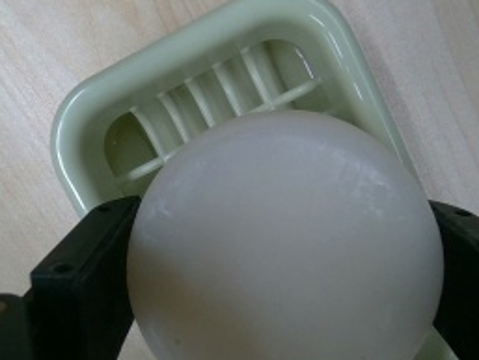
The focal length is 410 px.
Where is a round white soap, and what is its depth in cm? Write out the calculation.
Pixel: (284, 262)
Edge pixels: (129, 263), (440, 263)
Size in pixels = 440 - 129 = 311 px
Physical size ~ 6.2 cm
Distance from the camera = focal length * physical size / size in pixels = 410 * 6.2 / 311 = 8.2 cm
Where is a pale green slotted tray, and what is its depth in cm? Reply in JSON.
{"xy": [267, 56], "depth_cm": 11.7}
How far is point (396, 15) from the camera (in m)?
0.127
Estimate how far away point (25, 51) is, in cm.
13.4
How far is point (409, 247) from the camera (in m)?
0.076
